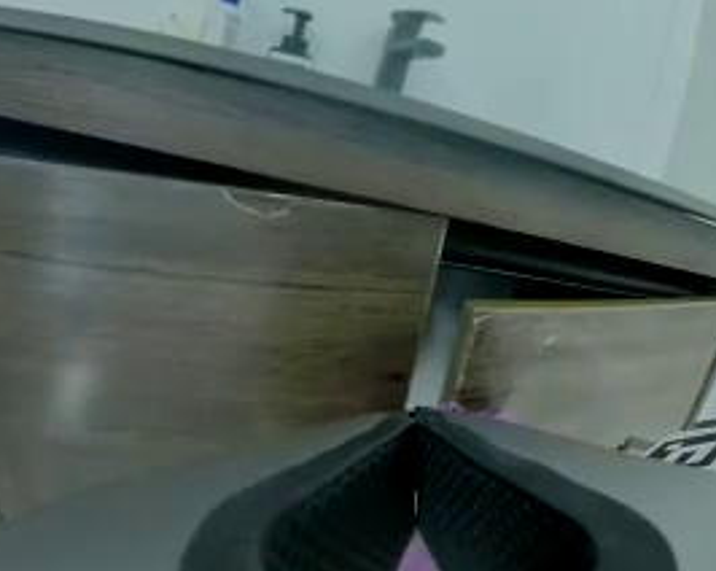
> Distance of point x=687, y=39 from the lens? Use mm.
669 mm.
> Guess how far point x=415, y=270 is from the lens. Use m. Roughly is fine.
0.28 m.
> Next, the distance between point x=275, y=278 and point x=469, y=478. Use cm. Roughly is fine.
20 cm.
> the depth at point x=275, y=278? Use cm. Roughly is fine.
27 cm.
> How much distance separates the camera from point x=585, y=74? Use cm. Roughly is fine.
68 cm.
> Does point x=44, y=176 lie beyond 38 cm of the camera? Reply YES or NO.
NO.
